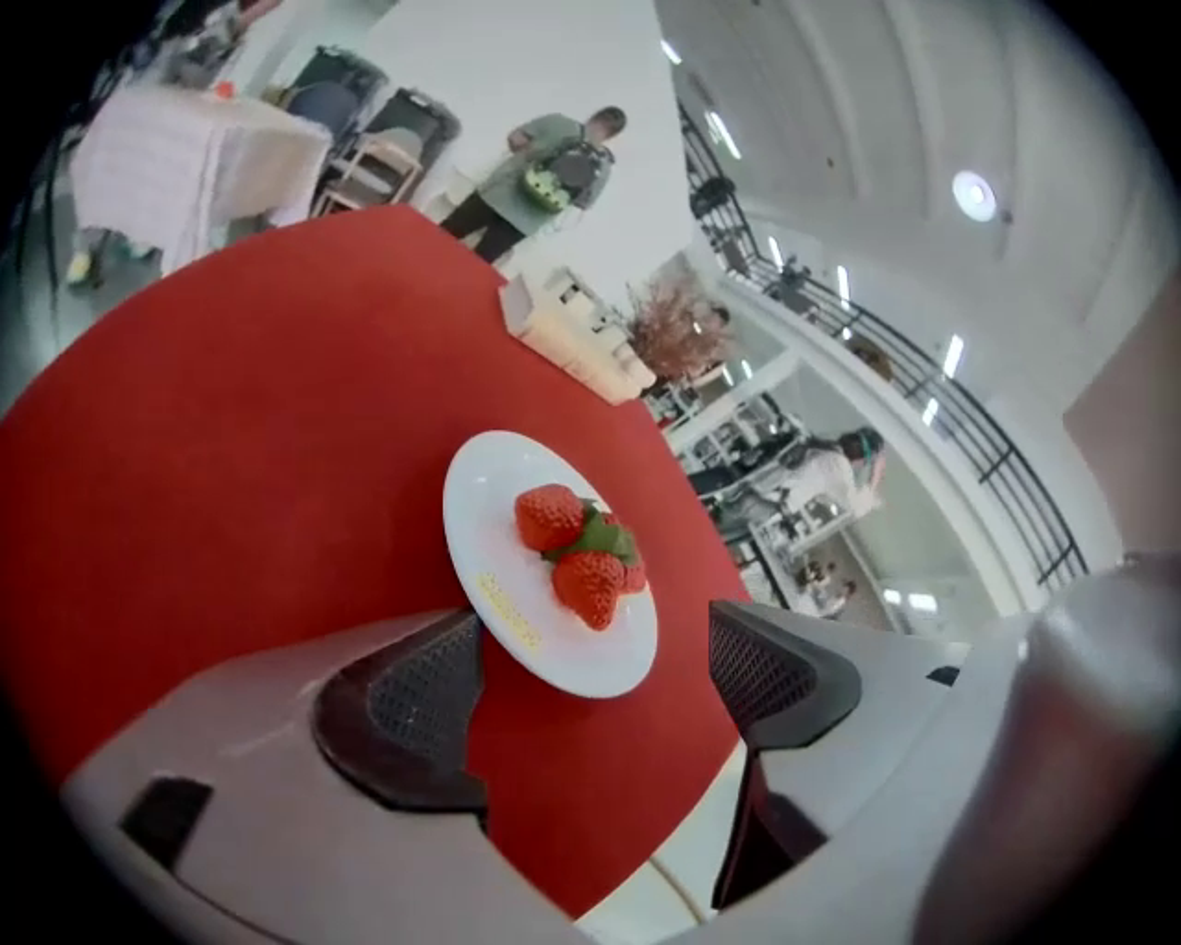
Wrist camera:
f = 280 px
Judging by the image, how wide do you think the strawberry at (587, 578) is? A rough figure will do. 3 centimeters
Measure the straight-line distance from the plate at (502, 576) to the strawberry at (587, 578). A rough figure will do. 4 centimeters
What depth would a depth sensor at the camera report for the plate? A rough figure will do. 11 centimeters
